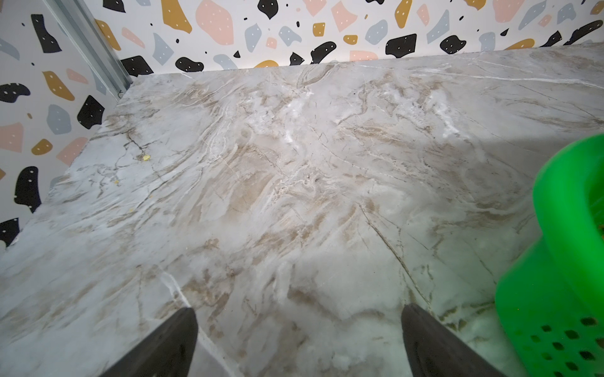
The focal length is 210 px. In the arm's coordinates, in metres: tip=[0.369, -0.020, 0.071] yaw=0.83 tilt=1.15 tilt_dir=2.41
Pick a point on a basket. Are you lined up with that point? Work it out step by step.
Basket: at (546, 271)
Spot straight below the gripper: (300, 336)
Offset right in the picture ≈ 0.118 m
Offset up in the picture ≈ 0.017 m
Picture right, in the arm's axes = (cos(yaw), sin(yaw)) = (cos(0.83), sin(0.83)) = (0.675, 0.738)
Picture up, in the arm's axes = (-sin(yaw), cos(yaw)) = (-0.738, 0.675)
Move = offset right × picture right + offset up × picture up = 0.118 × (0.675, 0.738) + 0.017 × (-0.738, 0.675) = (0.067, 0.099) m
Goal = tip + move = (0.369, -0.020) + (0.067, 0.099) = (0.436, 0.079) m
Distance to move = √(0.067² + 0.099²) = 0.120 m
Lined up (within 0.02 m)? 0.120 ≥ 0.02, so no
